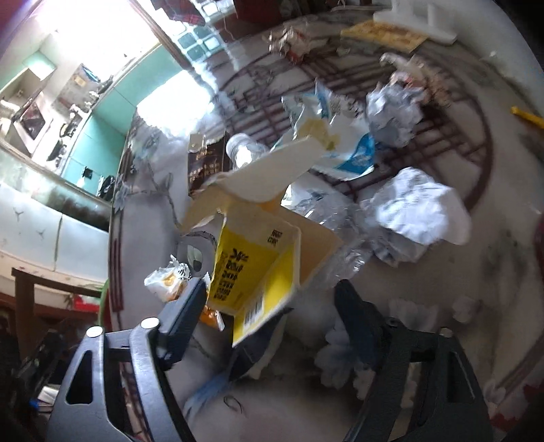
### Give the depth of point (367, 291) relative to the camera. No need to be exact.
Around 0.14 meters.

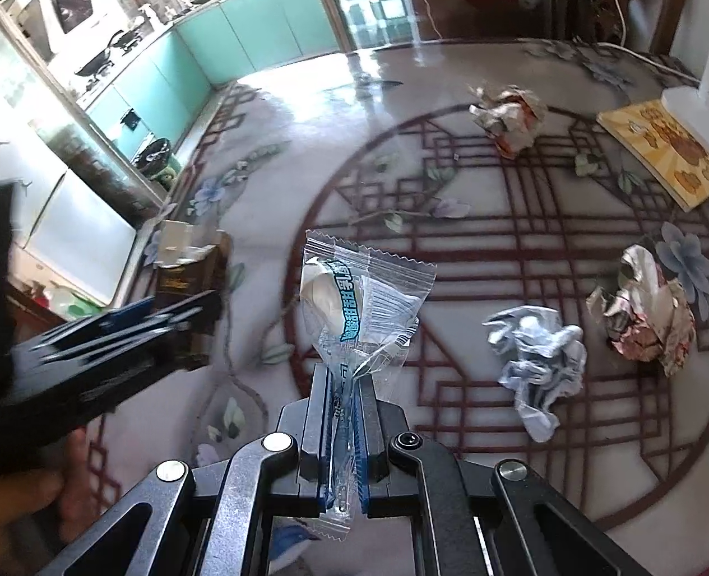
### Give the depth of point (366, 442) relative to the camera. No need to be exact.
Around 0.08 meters.

